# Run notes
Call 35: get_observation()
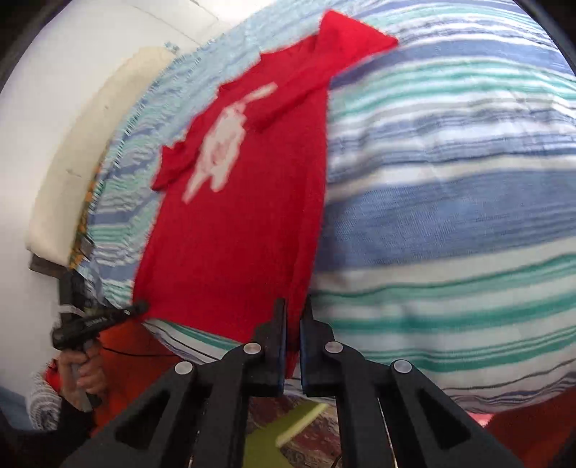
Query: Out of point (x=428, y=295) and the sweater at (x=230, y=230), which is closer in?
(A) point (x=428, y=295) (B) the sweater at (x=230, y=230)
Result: (A) point (x=428, y=295)
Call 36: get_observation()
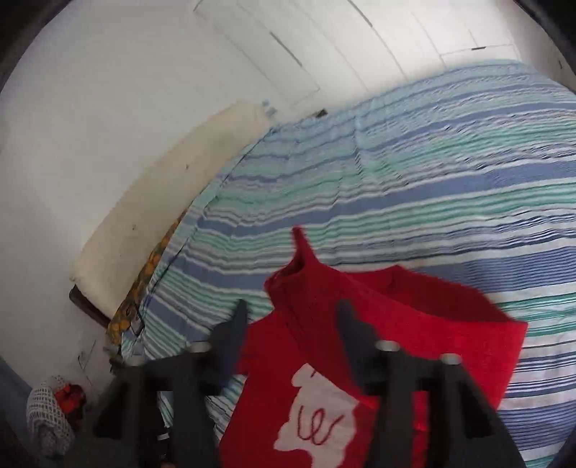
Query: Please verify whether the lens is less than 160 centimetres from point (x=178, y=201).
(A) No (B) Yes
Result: (B) Yes
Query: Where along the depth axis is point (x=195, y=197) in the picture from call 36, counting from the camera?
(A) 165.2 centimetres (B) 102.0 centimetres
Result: (B) 102.0 centimetres
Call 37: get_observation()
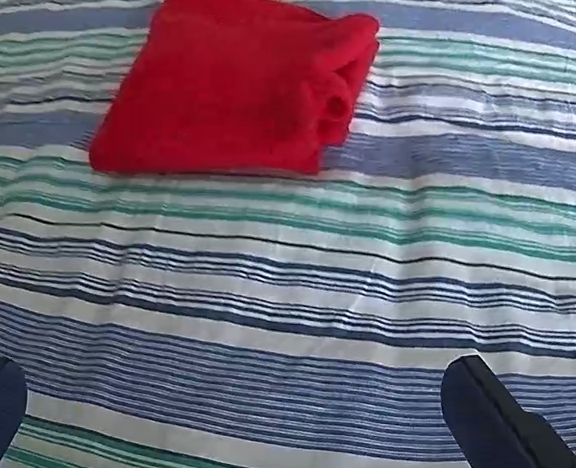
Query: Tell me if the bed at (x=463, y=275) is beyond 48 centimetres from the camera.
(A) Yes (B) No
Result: (B) No
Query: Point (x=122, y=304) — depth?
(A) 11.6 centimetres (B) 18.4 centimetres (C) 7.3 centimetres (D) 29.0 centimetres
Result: (D) 29.0 centimetres
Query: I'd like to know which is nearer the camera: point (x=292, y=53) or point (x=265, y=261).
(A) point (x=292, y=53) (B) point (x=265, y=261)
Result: (B) point (x=265, y=261)
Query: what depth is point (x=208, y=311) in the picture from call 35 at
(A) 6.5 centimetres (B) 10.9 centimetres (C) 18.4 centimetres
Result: (C) 18.4 centimetres
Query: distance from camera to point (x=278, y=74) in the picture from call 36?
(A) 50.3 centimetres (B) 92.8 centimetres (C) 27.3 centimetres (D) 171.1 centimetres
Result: (D) 171.1 centimetres
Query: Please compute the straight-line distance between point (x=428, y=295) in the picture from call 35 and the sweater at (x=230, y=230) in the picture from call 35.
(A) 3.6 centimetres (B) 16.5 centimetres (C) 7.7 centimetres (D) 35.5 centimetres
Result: (B) 16.5 centimetres
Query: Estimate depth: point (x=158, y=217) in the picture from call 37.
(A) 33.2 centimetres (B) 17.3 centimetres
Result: (A) 33.2 centimetres
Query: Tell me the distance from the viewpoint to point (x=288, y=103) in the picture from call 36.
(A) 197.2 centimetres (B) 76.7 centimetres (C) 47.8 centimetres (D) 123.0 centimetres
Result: (A) 197.2 centimetres
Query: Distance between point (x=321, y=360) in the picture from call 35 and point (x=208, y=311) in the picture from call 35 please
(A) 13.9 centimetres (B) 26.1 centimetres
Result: (A) 13.9 centimetres
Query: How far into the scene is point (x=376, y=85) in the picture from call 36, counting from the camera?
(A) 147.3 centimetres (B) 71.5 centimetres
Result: (A) 147.3 centimetres
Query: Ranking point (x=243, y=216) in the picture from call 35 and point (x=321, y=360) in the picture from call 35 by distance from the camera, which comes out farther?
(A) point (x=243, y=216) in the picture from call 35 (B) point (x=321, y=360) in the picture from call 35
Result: (A) point (x=243, y=216) in the picture from call 35
